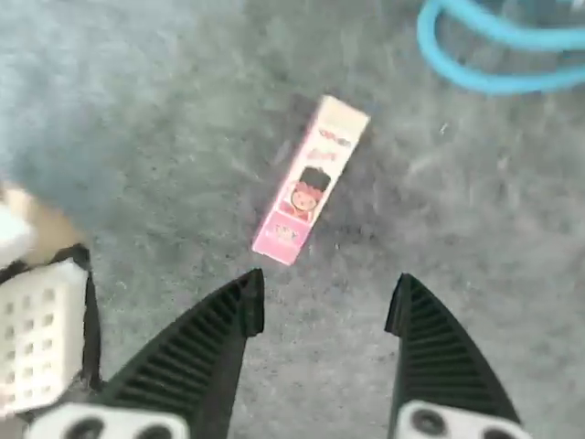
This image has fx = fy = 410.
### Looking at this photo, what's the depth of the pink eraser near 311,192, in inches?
5.5 inches

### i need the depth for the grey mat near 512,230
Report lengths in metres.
0.157 metres

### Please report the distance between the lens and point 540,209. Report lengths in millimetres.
154 millimetres

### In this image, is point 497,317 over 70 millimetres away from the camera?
yes

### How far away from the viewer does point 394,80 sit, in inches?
5.7 inches

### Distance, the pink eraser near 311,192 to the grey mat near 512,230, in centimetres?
7.9 centimetres

